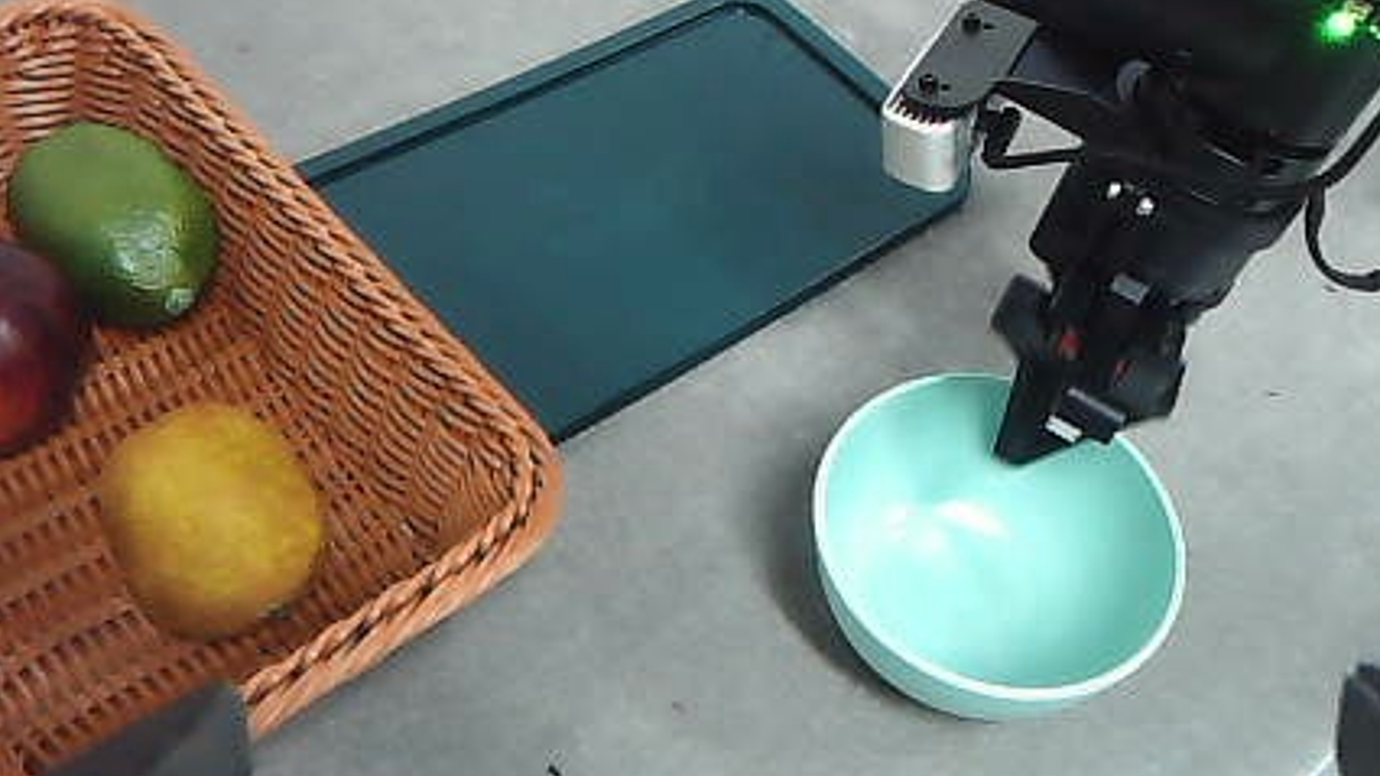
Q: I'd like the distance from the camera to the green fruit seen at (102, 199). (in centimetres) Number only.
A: 48.0
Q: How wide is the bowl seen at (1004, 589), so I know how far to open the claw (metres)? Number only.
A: 0.120
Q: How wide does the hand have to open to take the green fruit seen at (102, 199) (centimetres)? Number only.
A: 5.0
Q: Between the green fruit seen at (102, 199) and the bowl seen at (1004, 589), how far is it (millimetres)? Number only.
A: 326
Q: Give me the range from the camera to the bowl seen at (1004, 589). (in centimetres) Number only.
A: 50.8
